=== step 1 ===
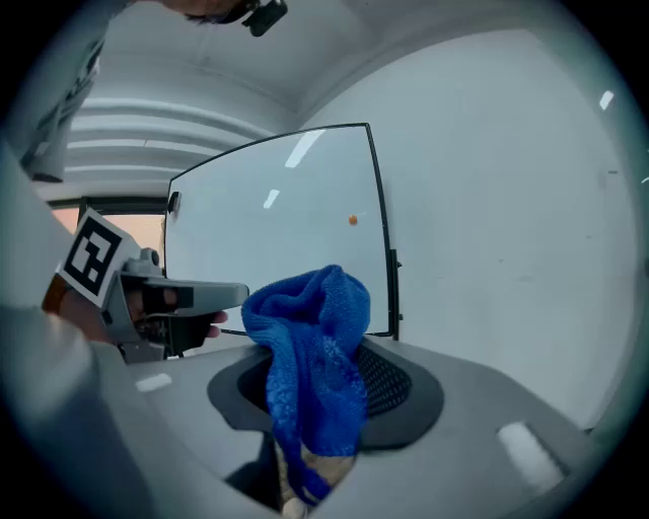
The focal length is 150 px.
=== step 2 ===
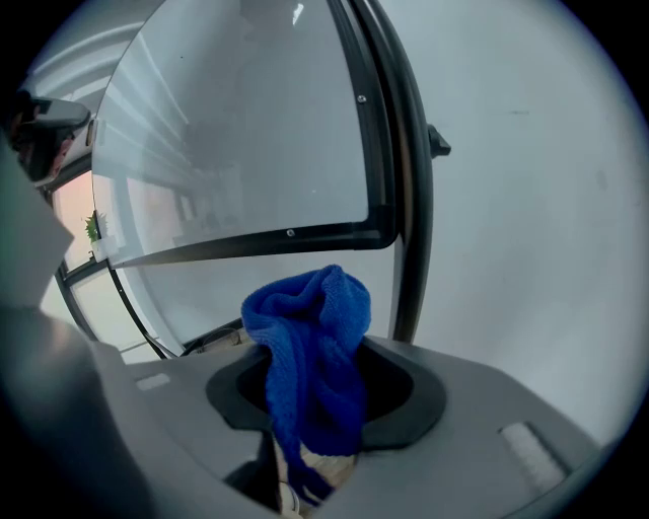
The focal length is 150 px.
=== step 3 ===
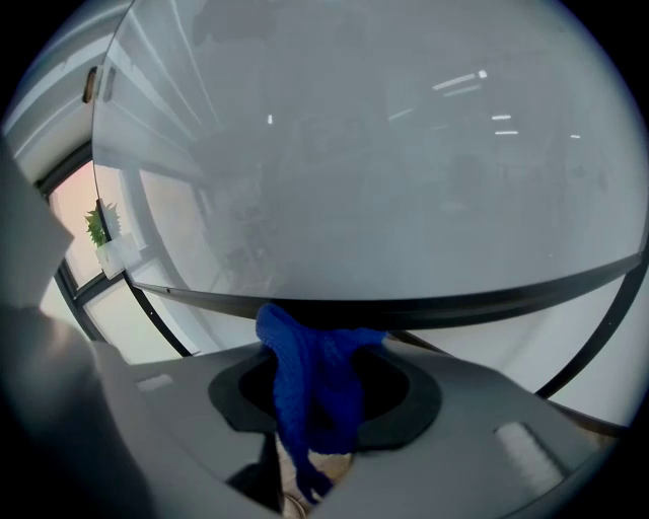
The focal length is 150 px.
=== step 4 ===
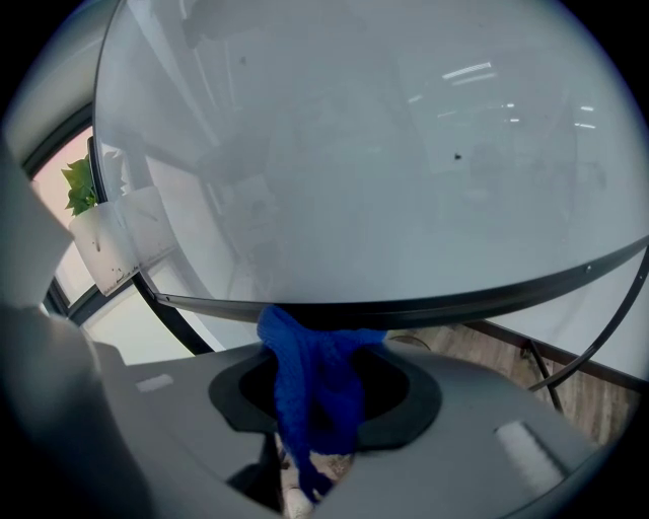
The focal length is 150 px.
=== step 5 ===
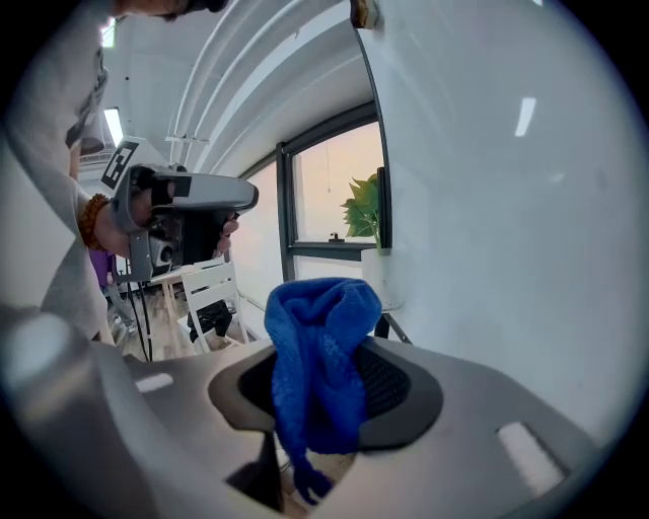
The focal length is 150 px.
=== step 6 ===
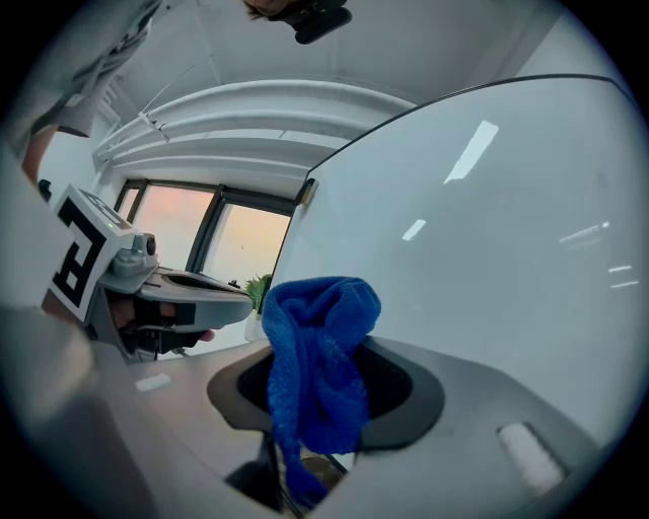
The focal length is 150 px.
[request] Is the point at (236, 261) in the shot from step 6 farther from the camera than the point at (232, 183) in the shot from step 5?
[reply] Yes
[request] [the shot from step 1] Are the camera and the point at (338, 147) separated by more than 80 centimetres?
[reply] No
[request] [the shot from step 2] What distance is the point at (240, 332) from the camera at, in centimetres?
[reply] 104.0
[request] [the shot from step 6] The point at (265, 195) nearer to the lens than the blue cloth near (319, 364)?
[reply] No
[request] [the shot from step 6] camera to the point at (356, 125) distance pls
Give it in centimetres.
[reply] 65.4
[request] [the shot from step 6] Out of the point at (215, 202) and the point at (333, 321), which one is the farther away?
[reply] point at (215, 202)
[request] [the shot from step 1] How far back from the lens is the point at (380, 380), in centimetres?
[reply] 6.9
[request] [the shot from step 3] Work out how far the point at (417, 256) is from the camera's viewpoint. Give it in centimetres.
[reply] 7.1
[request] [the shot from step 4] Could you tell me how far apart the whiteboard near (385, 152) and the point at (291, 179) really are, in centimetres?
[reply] 4.9
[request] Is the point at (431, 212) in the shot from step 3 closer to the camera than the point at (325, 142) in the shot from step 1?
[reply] Yes
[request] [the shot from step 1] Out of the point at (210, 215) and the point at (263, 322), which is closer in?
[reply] point at (263, 322)
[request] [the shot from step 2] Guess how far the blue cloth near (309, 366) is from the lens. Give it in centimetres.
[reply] 8.1
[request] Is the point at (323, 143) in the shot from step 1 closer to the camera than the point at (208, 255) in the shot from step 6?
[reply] Yes
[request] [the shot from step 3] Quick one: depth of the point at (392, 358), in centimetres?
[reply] 6.1
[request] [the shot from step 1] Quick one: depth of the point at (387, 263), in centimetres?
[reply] 53.1
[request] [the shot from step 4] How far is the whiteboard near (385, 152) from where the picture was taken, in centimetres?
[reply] 5.8
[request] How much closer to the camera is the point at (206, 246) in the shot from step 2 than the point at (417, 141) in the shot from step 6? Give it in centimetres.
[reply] 11.7
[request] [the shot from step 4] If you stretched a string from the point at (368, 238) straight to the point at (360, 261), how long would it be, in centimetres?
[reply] 1.4
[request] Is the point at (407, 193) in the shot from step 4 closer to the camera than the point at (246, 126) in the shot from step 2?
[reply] Yes
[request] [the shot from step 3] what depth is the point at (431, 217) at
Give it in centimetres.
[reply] 6.1
